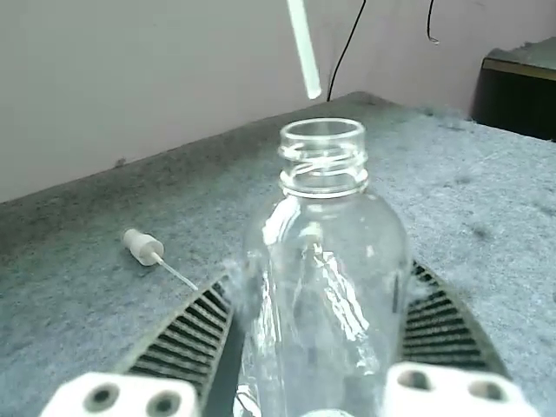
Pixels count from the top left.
1. Where along the depth axis is point column 178, row 346, counting from the camera? [m]
0.09 metres
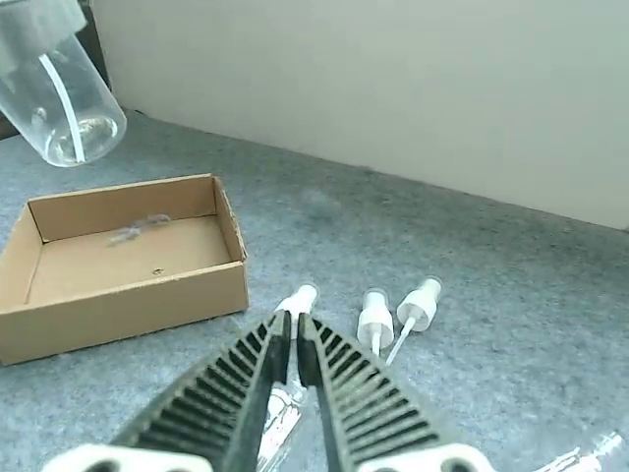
2. Where along the depth axis is point column 27, row 262, counting from the camera? [m]
0.33 metres
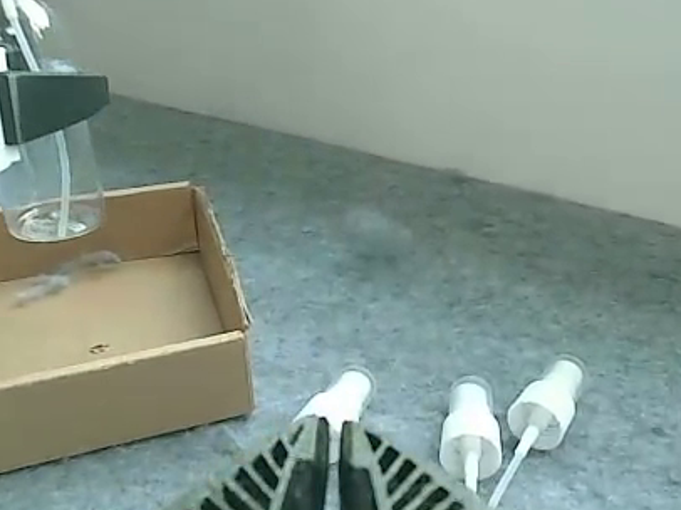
3. Where along the depth axis is point column 88, row 101, counting from the camera? [m]
0.29 metres
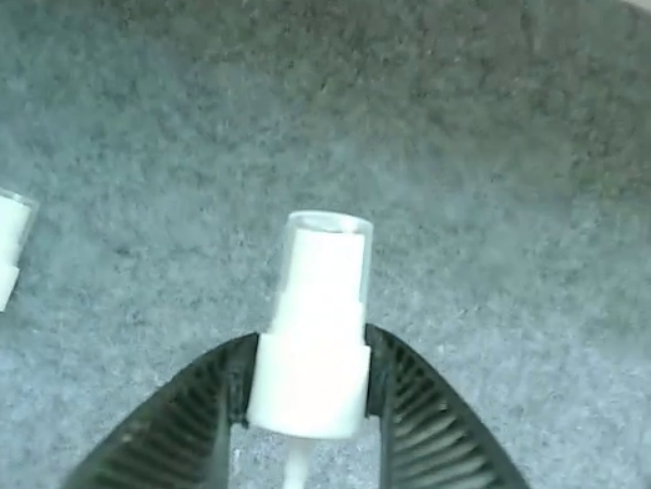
4. Where along the depth axis is point column 90, row 165, counting from the camera? [m]
0.22 metres
